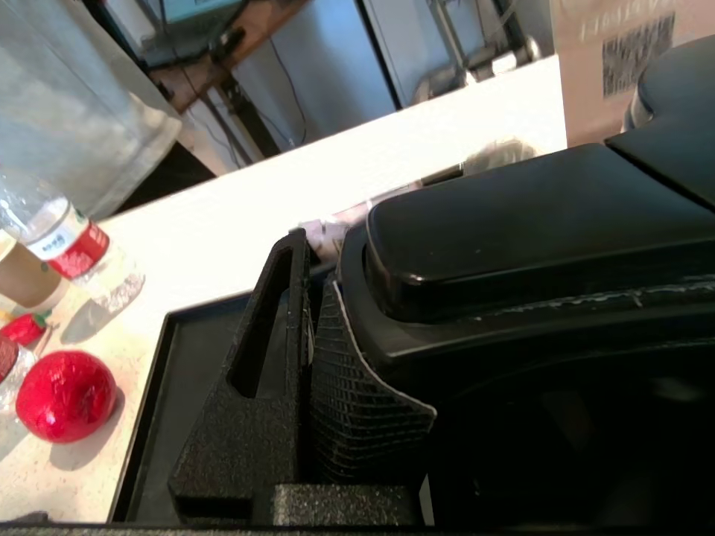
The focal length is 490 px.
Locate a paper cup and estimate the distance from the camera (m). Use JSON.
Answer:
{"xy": [4, 269], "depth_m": 0.520}

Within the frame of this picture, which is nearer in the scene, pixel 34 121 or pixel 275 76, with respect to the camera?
pixel 34 121

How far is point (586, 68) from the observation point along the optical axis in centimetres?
36.1

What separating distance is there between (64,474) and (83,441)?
3.0 centimetres

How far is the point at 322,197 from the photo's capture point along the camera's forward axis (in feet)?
1.651

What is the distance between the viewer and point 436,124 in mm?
510

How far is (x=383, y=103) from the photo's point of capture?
1.787 meters

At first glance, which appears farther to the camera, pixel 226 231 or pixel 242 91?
pixel 242 91

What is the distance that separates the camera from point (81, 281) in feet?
1.593

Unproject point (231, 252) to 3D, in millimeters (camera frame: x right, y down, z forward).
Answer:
(-136, -16, 507)

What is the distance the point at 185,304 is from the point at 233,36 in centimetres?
85.8

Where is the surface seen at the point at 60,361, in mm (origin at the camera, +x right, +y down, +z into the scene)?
(-256, 80, 389)

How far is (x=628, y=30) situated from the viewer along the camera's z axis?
346mm

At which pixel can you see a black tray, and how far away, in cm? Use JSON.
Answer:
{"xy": [186, 358], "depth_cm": 42.8}

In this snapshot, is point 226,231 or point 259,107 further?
point 259,107

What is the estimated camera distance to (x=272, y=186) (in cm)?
54.9

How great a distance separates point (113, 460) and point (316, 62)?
5.038 feet

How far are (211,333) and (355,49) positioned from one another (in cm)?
144.6

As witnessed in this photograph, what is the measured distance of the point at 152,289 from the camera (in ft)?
1.709
